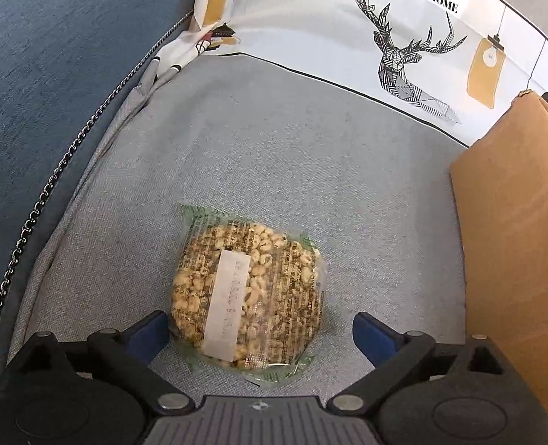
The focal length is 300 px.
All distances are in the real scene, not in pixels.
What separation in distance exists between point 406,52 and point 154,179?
0.373 metres

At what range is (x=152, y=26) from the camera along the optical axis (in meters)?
0.198

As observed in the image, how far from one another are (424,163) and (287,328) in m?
0.219

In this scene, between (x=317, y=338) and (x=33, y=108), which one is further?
(x=317, y=338)

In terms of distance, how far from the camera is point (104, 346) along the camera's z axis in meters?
0.077

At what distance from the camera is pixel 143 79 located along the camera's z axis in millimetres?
218

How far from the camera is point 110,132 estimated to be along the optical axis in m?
0.195

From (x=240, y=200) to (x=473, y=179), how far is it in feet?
0.691

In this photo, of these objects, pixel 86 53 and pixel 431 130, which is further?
pixel 431 130

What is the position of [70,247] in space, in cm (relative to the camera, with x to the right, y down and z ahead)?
(-12.3, 1.3, 15.0)

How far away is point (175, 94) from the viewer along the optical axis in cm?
24.1

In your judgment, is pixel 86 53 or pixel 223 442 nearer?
pixel 223 442

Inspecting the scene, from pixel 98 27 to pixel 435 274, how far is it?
0.293 meters

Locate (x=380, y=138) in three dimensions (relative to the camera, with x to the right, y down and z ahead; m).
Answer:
(0.102, -0.081, 0.264)

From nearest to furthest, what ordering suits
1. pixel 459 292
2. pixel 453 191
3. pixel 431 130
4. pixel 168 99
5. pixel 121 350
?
pixel 121 350 < pixel 459 292 < pixel 168 99 < pixel 453 191 < pixel 431 130

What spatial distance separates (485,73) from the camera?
0.336m

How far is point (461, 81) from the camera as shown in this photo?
347 millimetres

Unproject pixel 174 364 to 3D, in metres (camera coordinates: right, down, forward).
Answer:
(-0.053, 0.075, 0.139)

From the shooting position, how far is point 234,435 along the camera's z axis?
47 mm

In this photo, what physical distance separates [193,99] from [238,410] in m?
0.247

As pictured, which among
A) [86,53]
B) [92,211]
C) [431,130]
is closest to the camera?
[86,53]

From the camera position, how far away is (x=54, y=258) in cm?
14.2

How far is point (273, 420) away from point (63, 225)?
0.169 m
